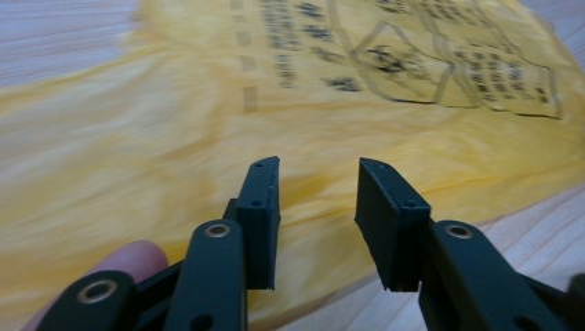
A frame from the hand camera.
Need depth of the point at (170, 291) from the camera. 2.6 inches
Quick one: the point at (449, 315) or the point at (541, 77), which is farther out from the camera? The point at (541, 77)
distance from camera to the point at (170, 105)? 5.0 inches
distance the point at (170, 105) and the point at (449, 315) 4.7 inches
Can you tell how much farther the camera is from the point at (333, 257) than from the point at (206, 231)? 1.5 inches
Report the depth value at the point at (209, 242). 2.6 inches
